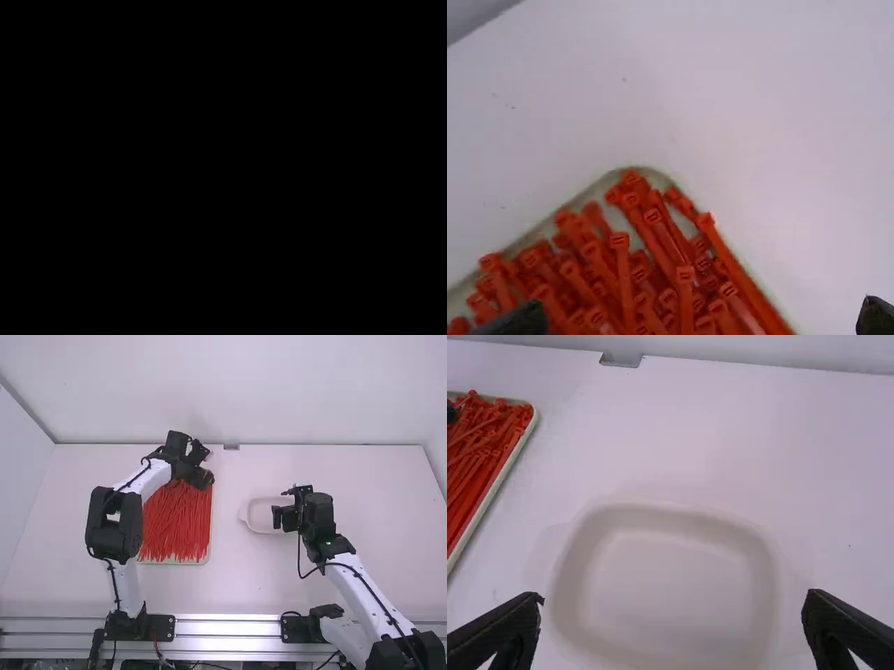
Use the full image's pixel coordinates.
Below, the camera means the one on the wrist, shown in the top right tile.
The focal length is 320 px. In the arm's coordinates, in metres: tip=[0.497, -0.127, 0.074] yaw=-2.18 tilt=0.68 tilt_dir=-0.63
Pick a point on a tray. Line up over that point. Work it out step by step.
Tray: pixel (608, 176)
Spot straight below the gripper: (700, 296)
Offset right in the image: about -0.053 m
Offset up in the image: about 0.067 m
Image right, in the arm's axes = (cos(yaw), sin(yaw)) = (cos(-2.18), sin(-2.18)) = (-0.572, -0.820)
Image up, in the arm's axes = (-sin(yaw), cos(yaw)) = (0.820, -0.572)
Move = offset right * image right + offset up * image up = -0.053 * (-0.572, -0.820) + 0.067 * (0.820, -0.572) = (0.085, 0.005) m
Goal = tip + move = (0.497, -0.127) + (0.085, 0.005) = (0.582, -0.122) m
Distance to move = sqrt(0.085^2 + 0.005^2) = 0.085 m
Lined up to begin with (within 0.02 m)? 0.085 >= 0.02, so no
